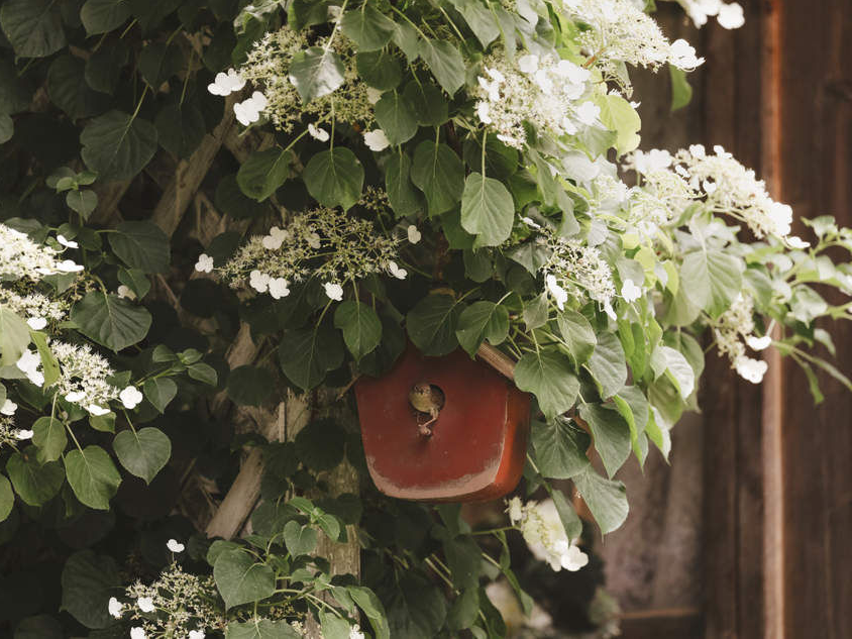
[INFO] the green leaf at (118, 144) range from camera (feet): 5.4
[INFO] camera range to the red birdhouse (feet): 5.2
[INFO] lens-to-point at (590, 5) distance (feet): 5.1
[INFO] the white flower cluster at (312, 254) camera depth (feet): 5.2
[INFO] the point at (34, 448) z distance from camera (feet): 5.0
[INFO] the point at (82, 299) distance from lens (feet): 5.3
[INFO] sensor-to-point at (319, 318) distance (feet): 5.4
